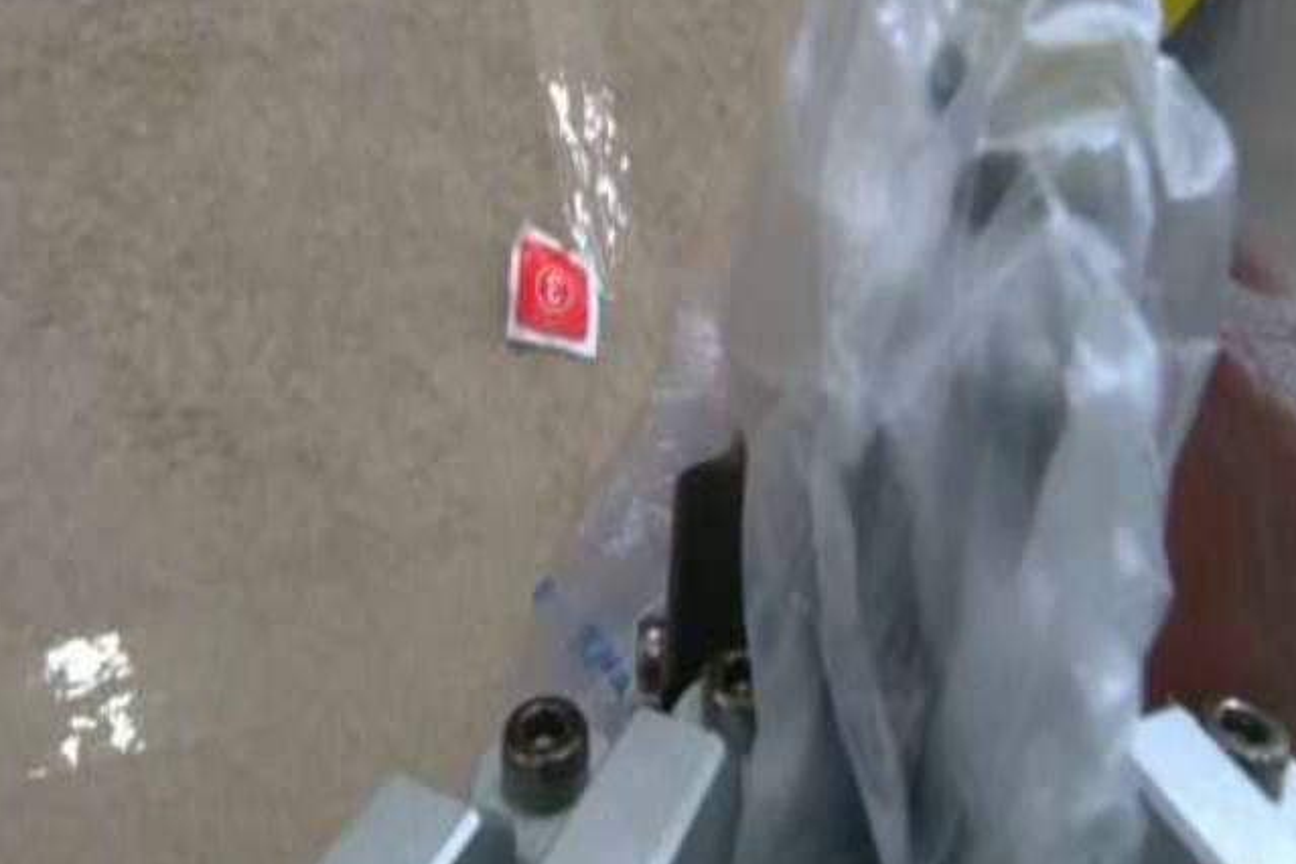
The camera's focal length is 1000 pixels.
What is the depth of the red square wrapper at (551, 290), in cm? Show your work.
Real size ~ 4.5 cm
Opposite edges: (510, 289), (597, 293)
Size in pixels = sqrt((597 - 510)**2 + (293 - 289)**2) = 87 px
Distance = focal length * real size / size in pixels = 1000 * 4.5 / 87 = 51.7 cm
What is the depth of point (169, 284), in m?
0.462
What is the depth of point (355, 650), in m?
0.434
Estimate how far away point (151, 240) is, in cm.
46.7
